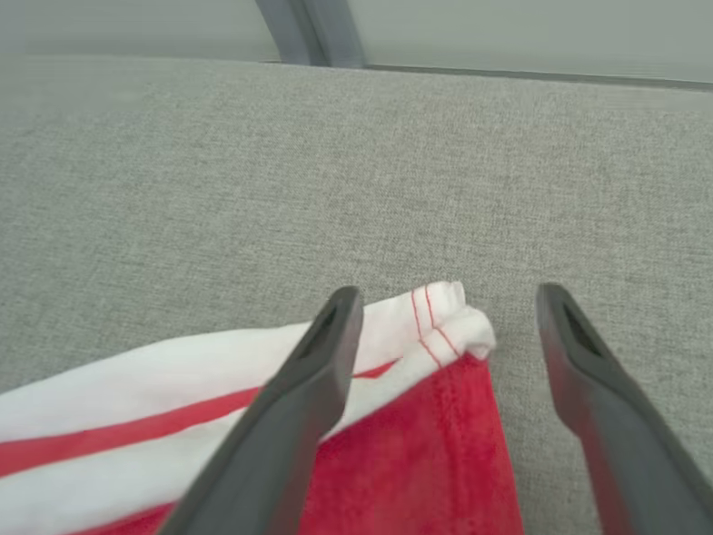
Input: Let me know the depth of the point at (171, 335). I need it in centimeters. Use a full sentence.
Output: The depth of the point at (171, 335) is 16.7 cm.
Input: Let me know the depth of the point at (92, 70). I need it in centimeters. Use a full sentence.
Output: The depth of the point at (92, 70) is 25.6 cm.
Input: Let me know the depth of the point at (493, 433). I need it in centimeters. Use a full sentence.
Output: The depth of the point at (493, 433) is 12.9 cm.
Input: Let me know the depth of the point at (356, 271). I need it in centimeters. Use a full sentence.
Output: The depth of the point at (356, 271) is 16.4 cm.
Input: Let me know the depth of the point at (658, 130). I need it in centimeters. Use a full sentence.
Output: The depth of the point at (658, 130) is 16.8 cm.
Input: Let me know the depth of the point at (246, 371). I need it in centimeters. Use a full sentence.
Output: The depth of the point at (246, 371) is 14.7 cm.
Input: i need the depth for the point at (423, 389)
I need it in centimeters. Use a full sentence.
Output: The z-distance from the camera to the point at (423, 389) is 13.9 cm.
